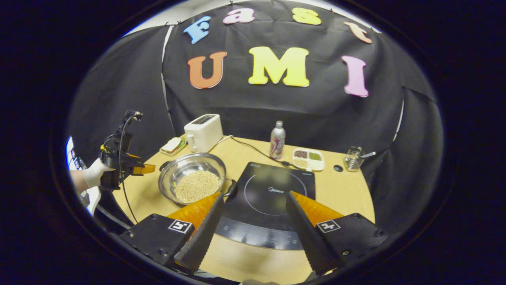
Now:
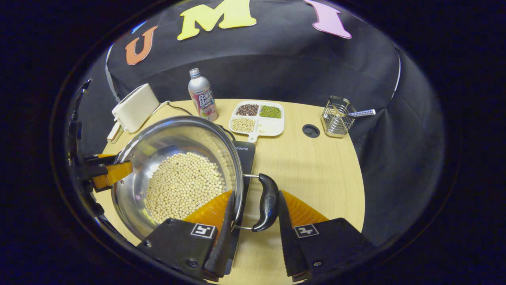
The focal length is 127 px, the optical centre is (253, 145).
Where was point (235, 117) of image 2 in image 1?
[295, 158]
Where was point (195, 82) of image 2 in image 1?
[279, 131]
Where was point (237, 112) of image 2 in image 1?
[295, 155]
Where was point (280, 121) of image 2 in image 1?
[321, 162]
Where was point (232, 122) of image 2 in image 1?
[294, 161]
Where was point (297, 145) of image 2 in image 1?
[331, 176]
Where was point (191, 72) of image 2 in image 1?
[278, 124]
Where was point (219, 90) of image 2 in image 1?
hidden
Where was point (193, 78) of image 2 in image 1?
[277, 127]
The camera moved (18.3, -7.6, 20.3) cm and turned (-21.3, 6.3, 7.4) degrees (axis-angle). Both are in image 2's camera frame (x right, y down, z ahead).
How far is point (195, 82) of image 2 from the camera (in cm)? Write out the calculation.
In image 1: (279, 131)
Lens distortion: too large to triangulate
Depth ≈ 26.9 cm
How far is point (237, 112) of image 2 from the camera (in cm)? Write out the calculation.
In image 1: (295, 155)
Lens distortion: too large to triangulate
Depth ≈ 39.3 cm
